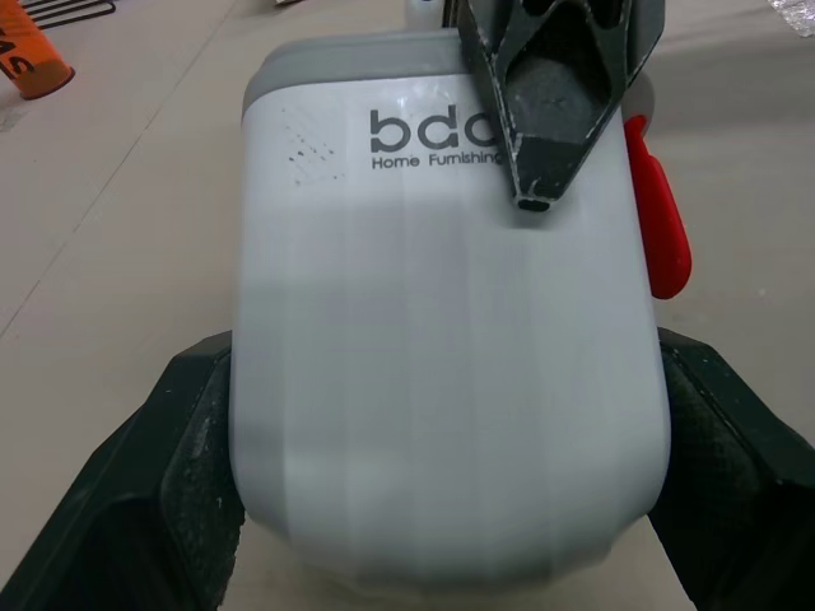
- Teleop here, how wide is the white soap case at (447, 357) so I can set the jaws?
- Looks like 0.057 meters.
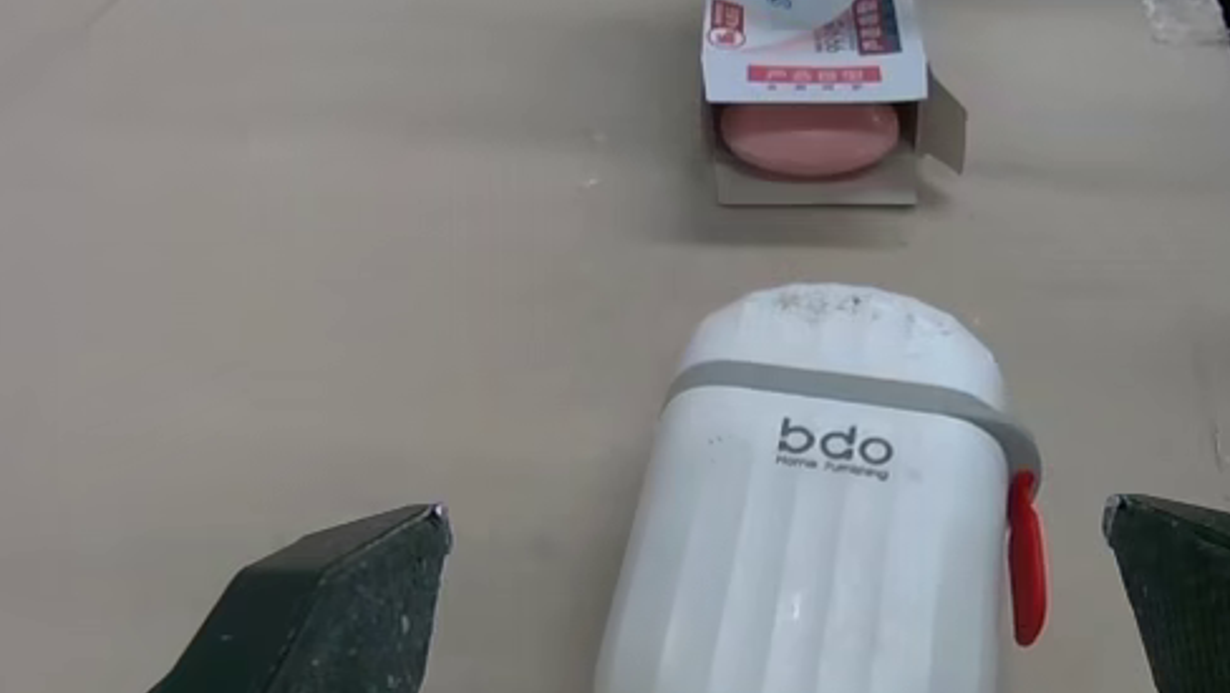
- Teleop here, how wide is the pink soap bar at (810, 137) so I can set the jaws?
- Looks like 0.020 meters.
